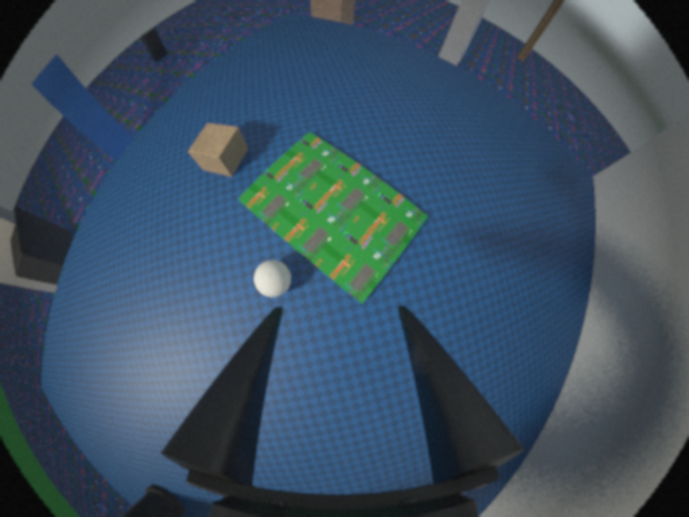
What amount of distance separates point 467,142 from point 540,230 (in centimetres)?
22.5

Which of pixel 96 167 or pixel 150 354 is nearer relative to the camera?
pixel 150 354

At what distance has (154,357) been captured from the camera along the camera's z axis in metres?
0.275

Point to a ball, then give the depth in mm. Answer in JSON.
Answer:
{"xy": [272, 278], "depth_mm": 269}

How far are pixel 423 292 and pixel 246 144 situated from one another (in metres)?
0.368

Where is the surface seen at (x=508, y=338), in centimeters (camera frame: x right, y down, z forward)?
(26.6, 13.0, 31.4)

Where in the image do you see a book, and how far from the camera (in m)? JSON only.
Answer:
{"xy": [334, 213], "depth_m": 0.327}

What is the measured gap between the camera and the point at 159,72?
1.278 metres

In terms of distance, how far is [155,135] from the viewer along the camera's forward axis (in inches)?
13.99

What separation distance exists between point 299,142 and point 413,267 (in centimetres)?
26.1

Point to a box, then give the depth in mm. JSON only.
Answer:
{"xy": [220, 148], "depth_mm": 288}

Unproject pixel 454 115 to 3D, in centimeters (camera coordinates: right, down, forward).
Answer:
(22.5, -29.5, 39.8)

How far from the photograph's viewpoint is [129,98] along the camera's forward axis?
120.5 cm

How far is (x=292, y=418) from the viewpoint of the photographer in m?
0.276

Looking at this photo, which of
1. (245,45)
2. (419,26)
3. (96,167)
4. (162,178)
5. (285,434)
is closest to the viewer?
(285,434)

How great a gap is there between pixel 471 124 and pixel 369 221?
330 millimetres

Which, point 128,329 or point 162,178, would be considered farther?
point 162,178

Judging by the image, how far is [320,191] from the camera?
1.090 feet

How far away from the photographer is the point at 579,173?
1.352ft

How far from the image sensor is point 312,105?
1.244ft
